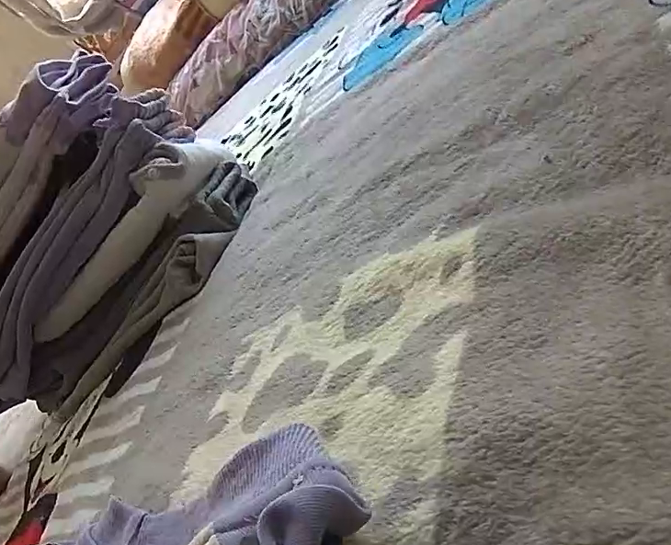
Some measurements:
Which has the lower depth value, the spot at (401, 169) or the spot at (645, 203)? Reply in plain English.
the spot at (645, 203)
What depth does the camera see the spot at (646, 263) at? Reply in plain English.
The depth is 6.0 inches.
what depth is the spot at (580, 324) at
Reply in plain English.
Estimated at 6.2 inches.
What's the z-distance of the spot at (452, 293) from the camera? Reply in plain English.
Estimated at 8.3 inches.
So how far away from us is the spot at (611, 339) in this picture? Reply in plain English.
5.7 inches.
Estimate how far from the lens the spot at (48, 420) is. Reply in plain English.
The camera is 23.0 inches from the spot at (48, 420).
